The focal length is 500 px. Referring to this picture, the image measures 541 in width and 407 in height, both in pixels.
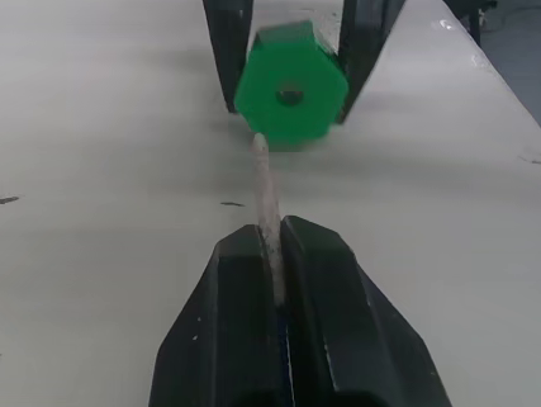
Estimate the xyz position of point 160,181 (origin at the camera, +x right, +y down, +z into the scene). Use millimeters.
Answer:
(-31, -6, 140)

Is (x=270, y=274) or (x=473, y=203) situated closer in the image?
(x=270, y=274)

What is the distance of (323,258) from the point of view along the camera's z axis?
0.078 metres

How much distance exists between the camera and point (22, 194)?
133 mm

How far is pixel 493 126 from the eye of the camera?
177 millimetres

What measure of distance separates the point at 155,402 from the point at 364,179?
0.100 metres

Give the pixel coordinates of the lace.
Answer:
(264, 193)

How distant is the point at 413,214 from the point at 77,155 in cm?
9.8

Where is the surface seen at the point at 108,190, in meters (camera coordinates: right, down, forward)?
(-0.045, -0.003, 0.136)

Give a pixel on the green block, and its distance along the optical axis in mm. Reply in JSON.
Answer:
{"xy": [290, 99], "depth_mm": 138}

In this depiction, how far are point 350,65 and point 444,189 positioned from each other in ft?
0.145

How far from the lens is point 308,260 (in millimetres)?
78

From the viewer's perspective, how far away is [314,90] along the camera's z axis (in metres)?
0.136

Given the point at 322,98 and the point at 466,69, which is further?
the point at 466,69

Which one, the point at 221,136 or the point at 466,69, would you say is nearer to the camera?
the point at 221,136

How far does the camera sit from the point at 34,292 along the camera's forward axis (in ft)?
0.357

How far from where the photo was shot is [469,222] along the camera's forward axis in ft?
0.451

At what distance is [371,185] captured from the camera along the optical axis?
0.477 feet
